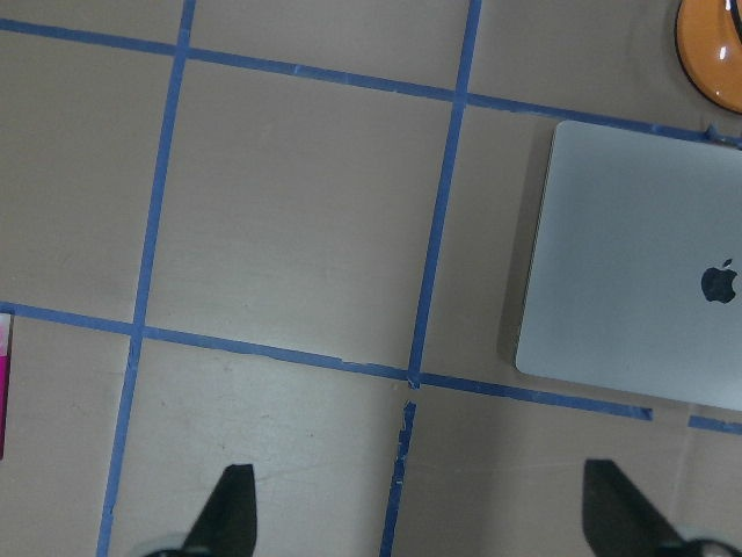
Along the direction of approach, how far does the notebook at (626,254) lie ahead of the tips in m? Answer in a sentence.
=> Projected onto the approach axis, the distance from the fingertips to the notebook at (626,254) comes to 0.298 m.
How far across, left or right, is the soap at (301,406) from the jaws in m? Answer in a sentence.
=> This photo doesn't show any soap.
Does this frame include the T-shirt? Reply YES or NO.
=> NO.
